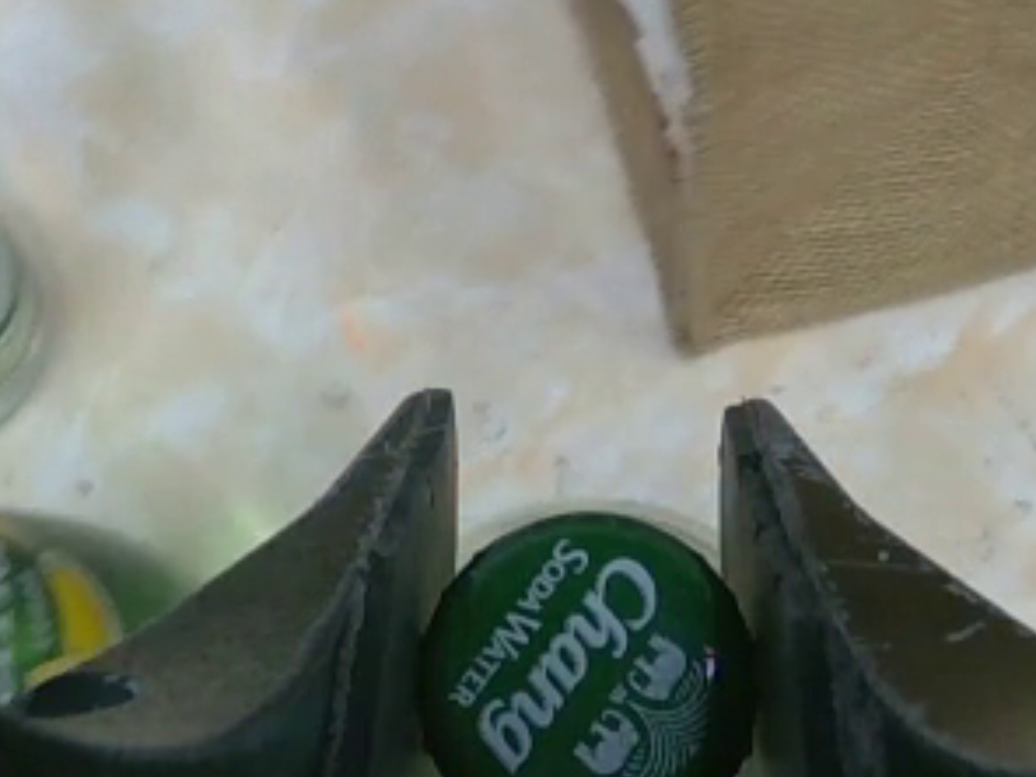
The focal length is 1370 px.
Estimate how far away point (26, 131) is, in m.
0.37
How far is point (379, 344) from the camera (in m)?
0.34
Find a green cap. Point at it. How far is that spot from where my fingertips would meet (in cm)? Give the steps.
Where the fingertips would meet: pixel (596, 434), depth ~ 14.9 cm
Green cap: pixel (589, 666), depth ~ 10.6 cm
Forward = object depth - fingertip depth = 10.6 - 14.9 = -4.3 cm
Right of the fingertips ~ -0.1 cm
Down from the fingertips ~ 1.3 cm
Total distance = sqrt(forward**2 + right**2 + down**2) = sqrt((-4.3)**2 + (-0.1)**2 + 1.3**2) = 4.5 cm
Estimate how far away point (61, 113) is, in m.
0.37
